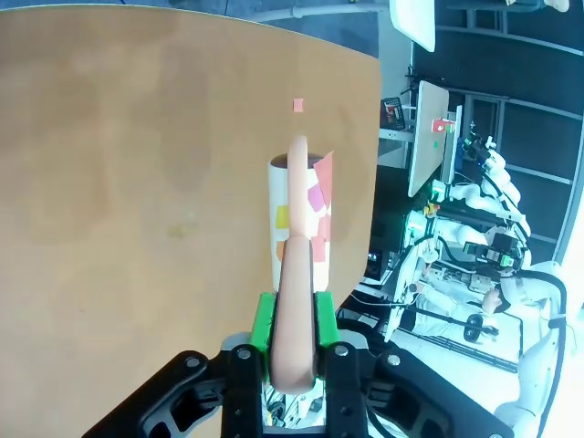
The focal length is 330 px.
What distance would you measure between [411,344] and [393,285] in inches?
81.27

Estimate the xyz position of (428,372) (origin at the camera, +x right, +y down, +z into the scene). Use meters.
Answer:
(0.046, 0.050, 0.096)

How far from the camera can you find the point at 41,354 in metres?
0.206

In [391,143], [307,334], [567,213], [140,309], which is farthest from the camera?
[567,213]

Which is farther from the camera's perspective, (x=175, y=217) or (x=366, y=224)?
(x=366, y=224)

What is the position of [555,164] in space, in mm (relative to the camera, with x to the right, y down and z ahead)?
(3423, -770, 3259)

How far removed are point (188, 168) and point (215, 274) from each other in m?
0.137

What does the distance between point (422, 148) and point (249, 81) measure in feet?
4.881

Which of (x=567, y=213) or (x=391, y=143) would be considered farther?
(x=567, y=213)

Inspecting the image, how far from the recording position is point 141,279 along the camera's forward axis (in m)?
0.296

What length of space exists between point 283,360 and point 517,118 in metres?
4.627

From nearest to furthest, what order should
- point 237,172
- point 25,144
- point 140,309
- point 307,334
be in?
1. point 307,334
2. point 25,144
3. point 140,309
4. point 237,172

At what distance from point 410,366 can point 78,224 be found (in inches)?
9.90

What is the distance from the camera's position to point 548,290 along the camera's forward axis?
64.2cm

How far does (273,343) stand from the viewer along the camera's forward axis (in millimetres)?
120

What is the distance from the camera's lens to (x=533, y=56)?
9.630 feet

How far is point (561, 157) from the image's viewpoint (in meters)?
3.165

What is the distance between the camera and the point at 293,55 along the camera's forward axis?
0.422 metres

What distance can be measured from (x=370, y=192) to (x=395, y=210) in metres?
1.008

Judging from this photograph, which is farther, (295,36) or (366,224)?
(366,224)

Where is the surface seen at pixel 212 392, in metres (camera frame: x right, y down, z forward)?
(-0.027, 0.059, 0.102)

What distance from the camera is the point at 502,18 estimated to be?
2.991 metres

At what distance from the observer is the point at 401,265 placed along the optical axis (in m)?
1.859
